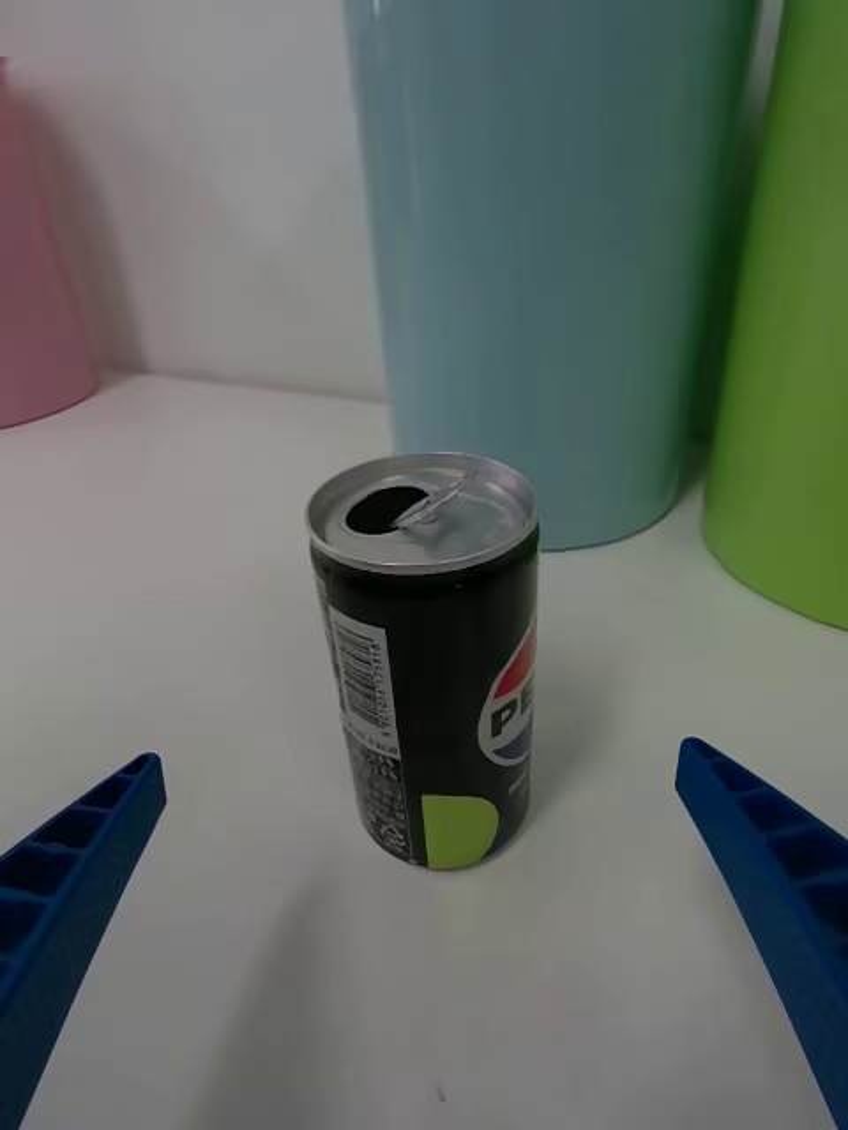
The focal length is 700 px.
Input: Please check if the can at (431,662)'s width goes beyond 9 cm.
Output: No
Input: Compare the depth of the light blue bin at (548,249) and the can at (431,662); which is closer to the camera?
Output: can
Input: What's your best estimate of how long the can at (431,662) is in cm?
Output: 11.2
